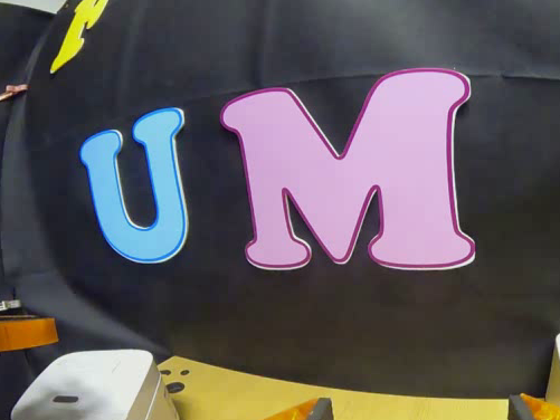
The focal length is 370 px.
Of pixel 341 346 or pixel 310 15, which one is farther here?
pixel 341 346

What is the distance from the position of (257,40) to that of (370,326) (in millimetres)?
548

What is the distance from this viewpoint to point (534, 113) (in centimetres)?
34.9

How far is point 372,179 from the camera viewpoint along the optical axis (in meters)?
0.460

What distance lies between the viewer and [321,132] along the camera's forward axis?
478mm

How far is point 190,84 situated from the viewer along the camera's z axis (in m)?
0.563

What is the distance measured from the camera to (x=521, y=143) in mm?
367

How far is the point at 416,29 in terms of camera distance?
39.6 centimetres

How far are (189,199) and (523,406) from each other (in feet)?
1.911

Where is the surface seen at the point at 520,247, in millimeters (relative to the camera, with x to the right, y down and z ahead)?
(322, 53, 401)

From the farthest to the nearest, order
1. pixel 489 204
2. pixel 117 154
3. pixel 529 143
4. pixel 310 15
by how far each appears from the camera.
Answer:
pixel 117 154 > pixel 310 15 > pixel 489 204 > pixel 529 143

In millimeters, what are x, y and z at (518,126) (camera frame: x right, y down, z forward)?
(285, -130, 364)

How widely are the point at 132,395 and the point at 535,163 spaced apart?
0.656m

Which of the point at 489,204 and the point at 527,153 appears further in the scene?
the point at 489,204

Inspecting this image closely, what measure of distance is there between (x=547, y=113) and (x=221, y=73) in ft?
1.563

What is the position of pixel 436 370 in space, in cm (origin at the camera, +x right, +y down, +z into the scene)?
(25.4, 31.7, 51.5)

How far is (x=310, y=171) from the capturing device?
0.497 metres

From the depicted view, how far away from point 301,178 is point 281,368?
0.456 metres

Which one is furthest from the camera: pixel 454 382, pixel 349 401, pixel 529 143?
pixel 349 401

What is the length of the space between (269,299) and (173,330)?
1.075 feet

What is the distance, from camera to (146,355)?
53.8cm

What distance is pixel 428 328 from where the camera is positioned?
0.499 m
